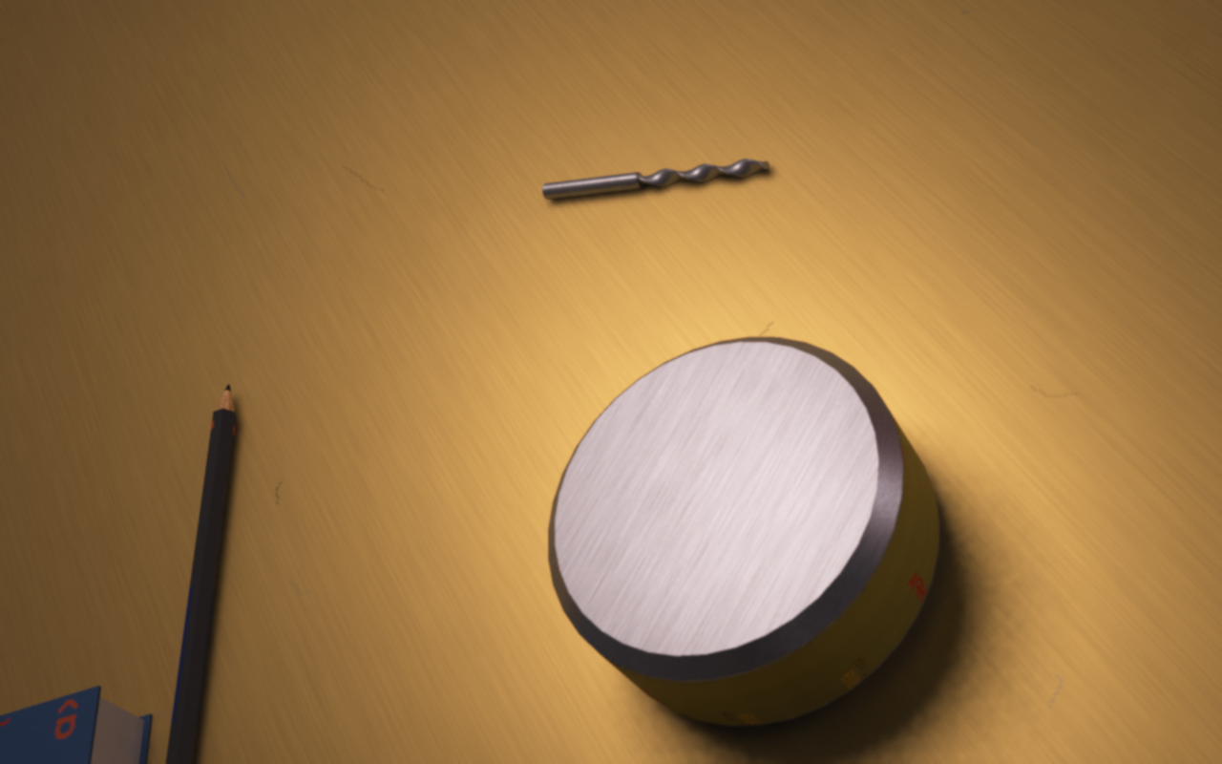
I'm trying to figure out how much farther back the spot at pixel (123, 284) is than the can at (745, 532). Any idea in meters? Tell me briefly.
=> By about 0.209 meters.
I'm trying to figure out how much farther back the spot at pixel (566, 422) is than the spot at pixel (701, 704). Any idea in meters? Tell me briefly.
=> By about 0.082 meters.
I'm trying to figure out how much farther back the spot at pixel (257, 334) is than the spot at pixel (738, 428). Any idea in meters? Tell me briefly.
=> By about 0.148 meters.
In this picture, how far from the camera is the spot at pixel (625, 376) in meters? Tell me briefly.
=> About 0.429 meters from the camera.
